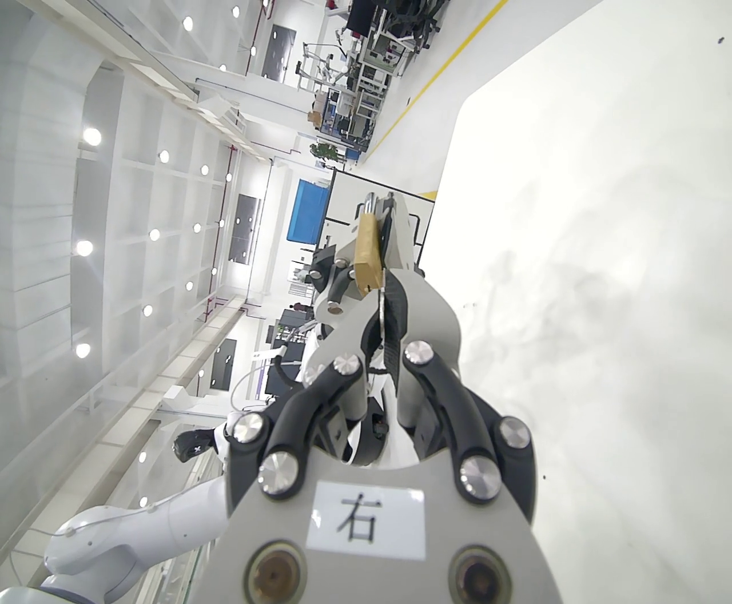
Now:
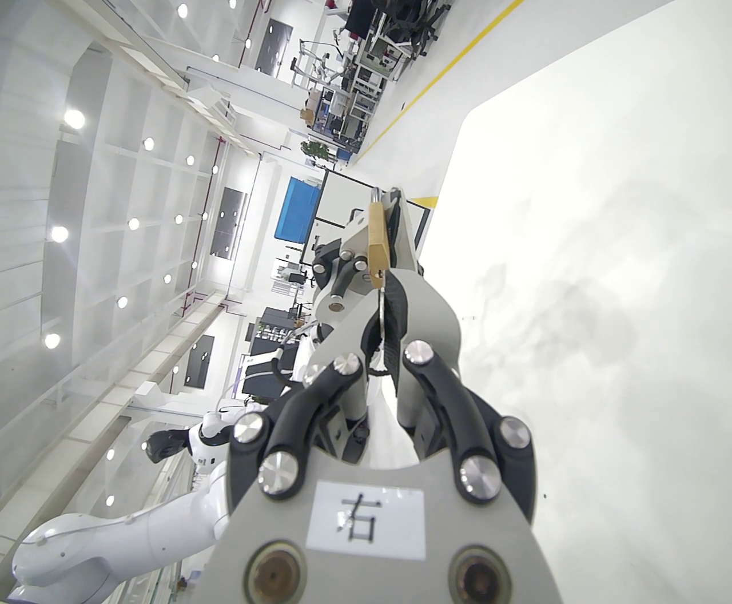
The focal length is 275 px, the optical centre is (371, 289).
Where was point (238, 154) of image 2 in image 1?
[250, 160]
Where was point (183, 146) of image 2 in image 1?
[197, 157]
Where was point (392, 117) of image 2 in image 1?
[398, 113]
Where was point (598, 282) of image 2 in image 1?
[598, 268]
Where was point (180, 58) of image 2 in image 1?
[189, 70]
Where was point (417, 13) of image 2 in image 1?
[418, 6]
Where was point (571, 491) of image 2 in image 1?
[577, 480]
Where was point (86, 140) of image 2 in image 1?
[103, 157]
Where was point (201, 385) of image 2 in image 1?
[226, 387]
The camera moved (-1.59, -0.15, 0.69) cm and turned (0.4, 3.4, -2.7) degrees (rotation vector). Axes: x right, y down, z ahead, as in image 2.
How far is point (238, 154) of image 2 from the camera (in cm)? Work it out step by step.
Match in image 1: (250, 160)
Lens distortion: small
Without the rotation = (250, 160) rotated by (-0.4, -3.4, 2.7) degrees = (237, 153)
Disparity in x = 237 - 238 = -1 px, too small to triangulate
Depth by eye ~ 577.2 cm
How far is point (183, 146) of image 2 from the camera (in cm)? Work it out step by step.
Match in image 1: (197, 157)
Lens distortion: too large to triangulate
Depth by eye ~ 479.5 cm
